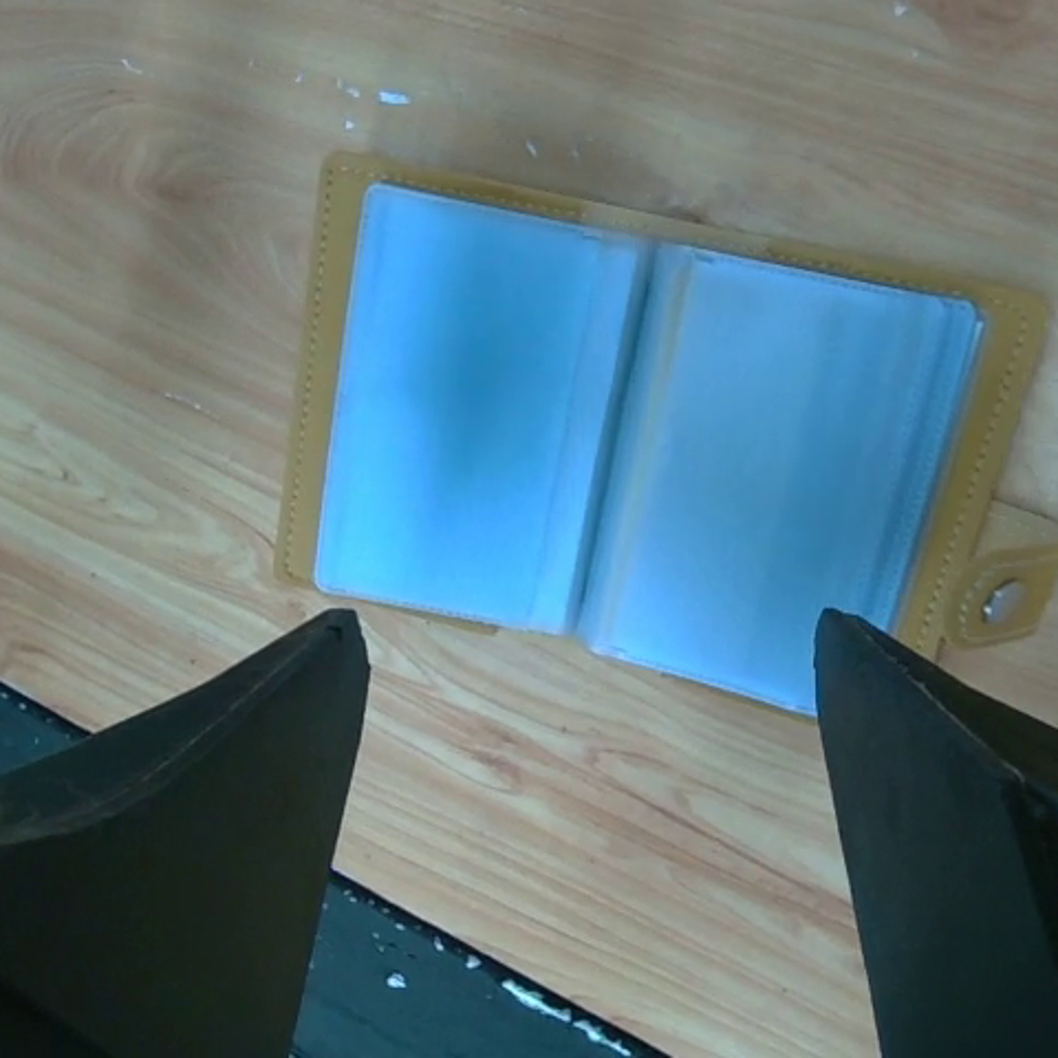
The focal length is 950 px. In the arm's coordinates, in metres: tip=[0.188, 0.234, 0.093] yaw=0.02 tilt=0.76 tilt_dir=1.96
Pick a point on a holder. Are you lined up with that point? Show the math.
Holder: at (657, 452)
Spot straight below the gripper: (665, 550)
Gap right in the image ≈ -0.002 m
Gap up in the image ≈ 0.022 m
Image right, in the arm's axes = (cos(yaw), sin(yaw)) = (cos(0.02), sin(0.02)) = (1.000, 0.020)
Image up, in the arm's axes = (-sin(yaw), cos(yaw)) = (-0.020, 1.000)
Move = gap right * image right + gap up * image up = -0.002 * (1.000, 0.020) + 0.022 * (-0.020, 1.000) = (-0.002, 0.022) m
Target = tip + move = (0.188, 0.234) + (-0.002, 0.022) = (0.186, 0.256) m
Distance to move = sqrt((-0.002)^2 + 0.022^2) = 0.022 m
Lined up (within 0.02 m)? 0.022 >= 0.02, so no
